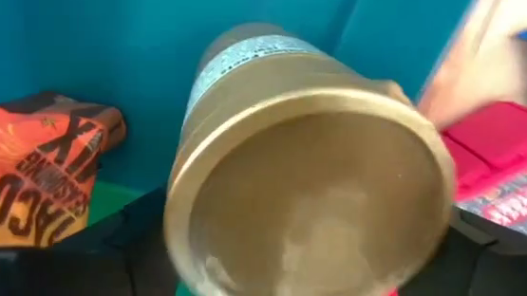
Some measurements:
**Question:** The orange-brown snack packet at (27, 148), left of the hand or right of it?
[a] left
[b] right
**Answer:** [a]

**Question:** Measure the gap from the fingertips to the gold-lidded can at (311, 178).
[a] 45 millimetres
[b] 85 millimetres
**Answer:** [a]

